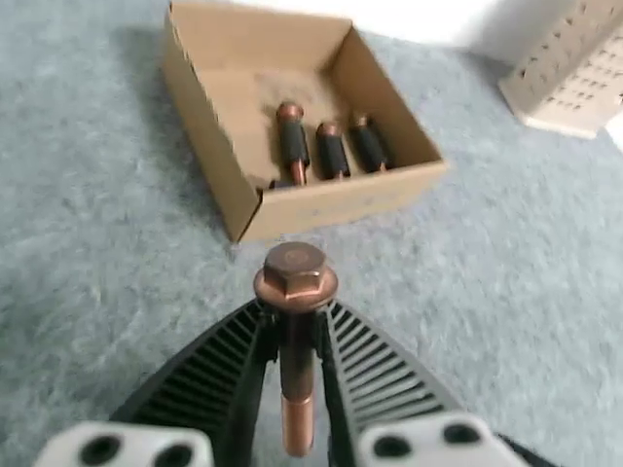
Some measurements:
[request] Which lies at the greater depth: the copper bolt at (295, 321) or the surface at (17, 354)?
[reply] surface at (17, 354)
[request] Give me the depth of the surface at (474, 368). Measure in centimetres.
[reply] 29
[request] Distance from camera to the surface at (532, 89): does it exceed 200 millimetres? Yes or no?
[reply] Yes
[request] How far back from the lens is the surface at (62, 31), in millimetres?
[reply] 301
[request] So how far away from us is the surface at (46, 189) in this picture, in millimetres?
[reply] 237
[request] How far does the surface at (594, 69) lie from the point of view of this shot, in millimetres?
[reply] 475
